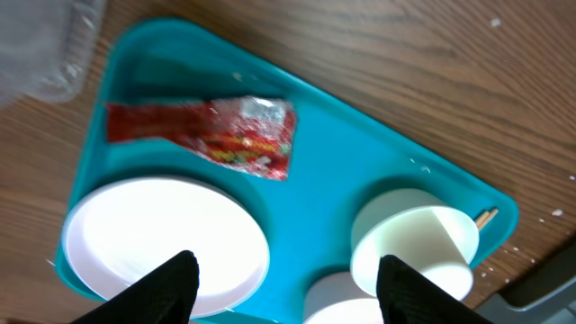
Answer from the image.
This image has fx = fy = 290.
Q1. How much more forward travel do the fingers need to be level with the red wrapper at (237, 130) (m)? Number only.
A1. 0.145

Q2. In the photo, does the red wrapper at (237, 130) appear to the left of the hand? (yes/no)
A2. yes

